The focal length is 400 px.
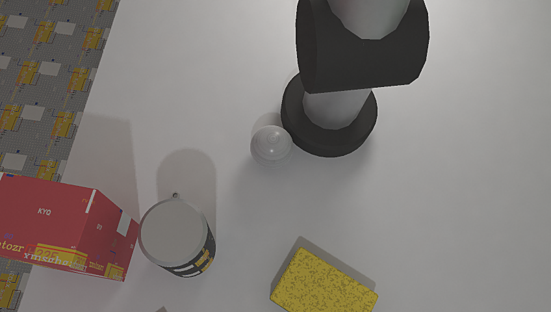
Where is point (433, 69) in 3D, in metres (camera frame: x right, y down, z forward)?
(0.243, -0.134, 0.619)

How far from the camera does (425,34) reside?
1.235 ft

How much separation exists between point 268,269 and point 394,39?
300mm

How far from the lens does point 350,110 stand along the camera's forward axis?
0.485 meters

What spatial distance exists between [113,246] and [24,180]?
0.111m

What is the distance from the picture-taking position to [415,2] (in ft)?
1.241

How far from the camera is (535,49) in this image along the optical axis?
2.123 feet

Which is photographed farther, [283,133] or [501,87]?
[501,87]

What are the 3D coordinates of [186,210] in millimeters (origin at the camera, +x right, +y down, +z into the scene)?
(-87, 53, 390)

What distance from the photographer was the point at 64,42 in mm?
1613

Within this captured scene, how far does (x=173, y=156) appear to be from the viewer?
0.538m

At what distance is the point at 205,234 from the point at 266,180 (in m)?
0.166

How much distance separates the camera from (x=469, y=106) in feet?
1.965

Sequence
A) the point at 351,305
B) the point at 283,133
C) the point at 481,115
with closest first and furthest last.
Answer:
1. the point at 351,305
2. the point at 283,133
3. the point at 481,115

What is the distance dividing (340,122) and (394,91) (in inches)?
5.53

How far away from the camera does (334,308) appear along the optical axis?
1.497 ft

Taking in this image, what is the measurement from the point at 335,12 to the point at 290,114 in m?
0.189

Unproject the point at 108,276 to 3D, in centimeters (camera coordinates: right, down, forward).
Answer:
(-17.5, 12.7, 42.2)

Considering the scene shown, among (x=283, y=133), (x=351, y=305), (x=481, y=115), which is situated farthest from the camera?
(x=481, y=115)

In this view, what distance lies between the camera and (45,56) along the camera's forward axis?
1584 millimetres

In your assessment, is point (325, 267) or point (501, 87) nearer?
point (325, 267)

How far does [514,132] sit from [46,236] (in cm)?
60.5

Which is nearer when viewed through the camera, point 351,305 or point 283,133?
point 351,305
